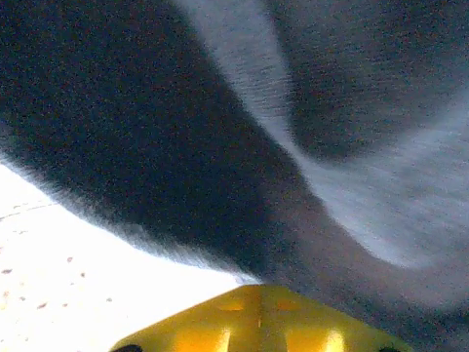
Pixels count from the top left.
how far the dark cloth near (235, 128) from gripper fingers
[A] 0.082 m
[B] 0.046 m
B
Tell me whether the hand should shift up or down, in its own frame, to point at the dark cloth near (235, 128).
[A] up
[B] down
A
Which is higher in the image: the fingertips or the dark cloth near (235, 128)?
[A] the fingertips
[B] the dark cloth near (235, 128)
B
